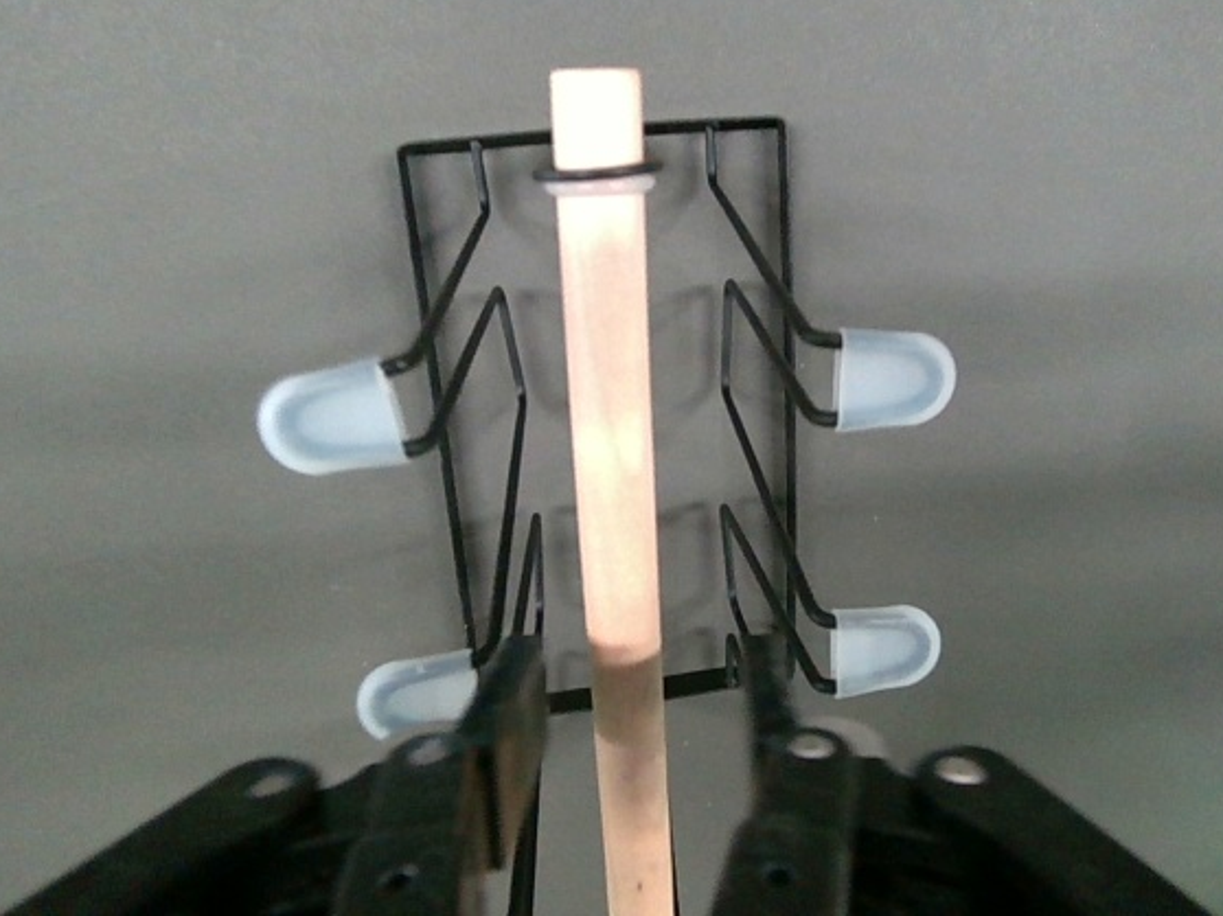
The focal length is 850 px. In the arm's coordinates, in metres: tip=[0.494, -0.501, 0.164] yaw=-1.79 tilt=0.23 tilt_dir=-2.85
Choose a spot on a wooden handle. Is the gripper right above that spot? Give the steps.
Wooden handle: at (595, 104)
Going straight down, the gripper lands at: (643, 720)
Offset right in the picture ≈ -0.004 m
Offset up in the picture ≈ 0.113 m
Picture right, in the arm's axes = (cos(yaw), sin(yaw)) = (cos(-1.79), sin(-1.79)) = (-0.217, -0.976)
Picture up, in the arm's axes = (-sin(yaw), cos(yaw)) = (0.976, -0.217)
Move = offset right × picture right + offset up × picture up = -0.004 × (-0.217, -0.976) + 0.113 × (0.976, -0.217) = (0.111, -0.021) m
Target = tip + move = (0.494, -0.501) + (0.111, -0.021) = (0.605, -0.522) m
Length of the move = √(0.111² + (-0.021)²) = 0.113 m
Lined up (within 0.02 m)? 0.113 ≥ 0.02, so no
